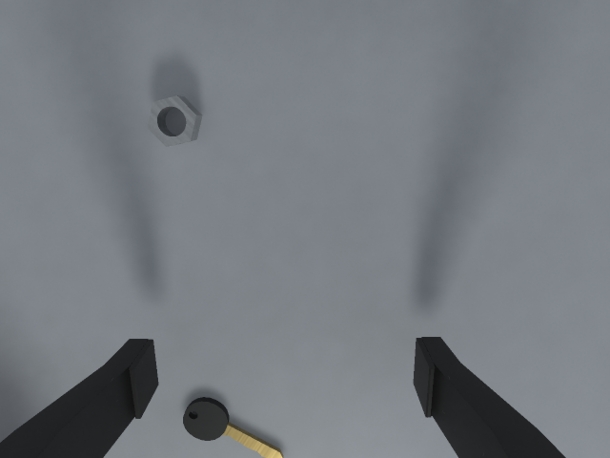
Prompt: In this picture, how far from the camera is the key at [219, 425] in mm?
Response: 194

Prompt: Which is closer to the camera if you compare the spot at pixel [562, 420] and the spot at pixel [479, 92]?
Response: spot at pixel [479, 92]

Prompt: what depth is the nut at [160, 120] at
In mm, please.
Response: 162

